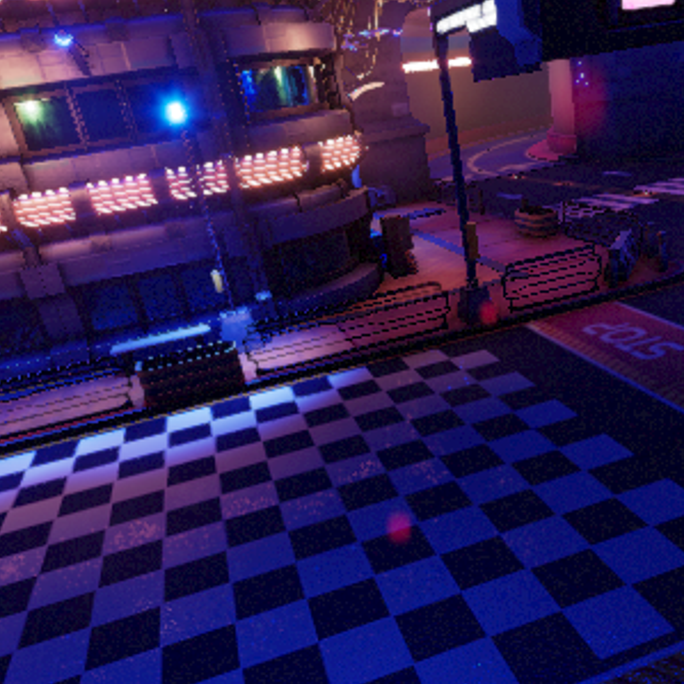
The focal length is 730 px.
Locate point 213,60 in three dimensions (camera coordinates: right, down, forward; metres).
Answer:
(-2.97, -6.83, 19.48)

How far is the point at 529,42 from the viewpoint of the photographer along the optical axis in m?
3.69

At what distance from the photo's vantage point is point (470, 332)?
59.8ft

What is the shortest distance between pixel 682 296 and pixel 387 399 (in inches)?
336

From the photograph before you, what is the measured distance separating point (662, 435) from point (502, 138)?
7390 centimetres

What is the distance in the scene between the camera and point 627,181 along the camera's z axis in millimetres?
37001

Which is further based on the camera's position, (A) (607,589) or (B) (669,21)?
(A) (607,589)

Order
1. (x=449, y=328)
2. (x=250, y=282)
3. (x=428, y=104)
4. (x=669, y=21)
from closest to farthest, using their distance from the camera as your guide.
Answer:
1. (x=669, y=21)
2. (x=449, y=328)
3. (x=250, y=282)
4. (x=428, y=104)

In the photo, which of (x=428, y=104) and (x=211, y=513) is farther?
(x=428, y=104)

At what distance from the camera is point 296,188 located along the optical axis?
21229mm

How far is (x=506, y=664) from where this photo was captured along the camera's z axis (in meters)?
7.43

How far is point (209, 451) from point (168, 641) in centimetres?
565

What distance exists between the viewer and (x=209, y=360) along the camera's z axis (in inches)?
679

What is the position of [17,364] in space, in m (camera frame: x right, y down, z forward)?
(-8.22, 0.73, 20.53)

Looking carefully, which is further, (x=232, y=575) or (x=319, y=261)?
(x=319, y=261)

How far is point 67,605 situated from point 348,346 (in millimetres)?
9736

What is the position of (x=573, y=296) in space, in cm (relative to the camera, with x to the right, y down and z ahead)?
(621, -117, 1895)

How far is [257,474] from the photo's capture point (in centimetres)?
1322

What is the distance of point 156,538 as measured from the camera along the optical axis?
1180 centimetres

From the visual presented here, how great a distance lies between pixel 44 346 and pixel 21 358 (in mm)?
623

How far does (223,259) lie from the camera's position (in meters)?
21.4

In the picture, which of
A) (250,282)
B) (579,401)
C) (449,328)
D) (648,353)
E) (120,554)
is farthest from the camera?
(250,282)

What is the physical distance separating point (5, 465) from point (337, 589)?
957 cm
